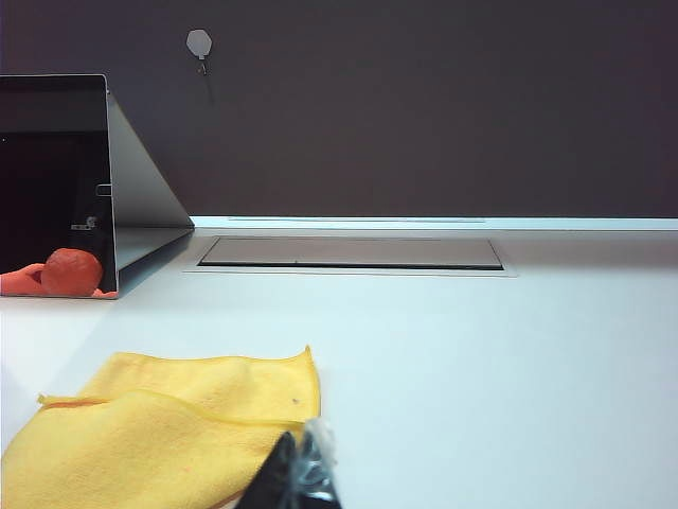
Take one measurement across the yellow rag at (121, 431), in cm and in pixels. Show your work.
Real size ≈ 18.5 cm
Opposite edges: (16, 434), (302, 426)
Apparent size = √((302 - 16)² + (434 - 426)²) = 286 px
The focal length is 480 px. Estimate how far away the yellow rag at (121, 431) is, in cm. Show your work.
Distance = focal length · real size / apparent size = 480 · 18.5 / 286 = 31.0 cm
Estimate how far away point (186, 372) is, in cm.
38.3
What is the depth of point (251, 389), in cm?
36.9
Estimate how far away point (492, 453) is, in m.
0.314
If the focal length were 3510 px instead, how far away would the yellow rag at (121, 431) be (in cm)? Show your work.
Distance = focal length · real size / apparent size = 3510 · 18.5 / 286 = 227.0 cm
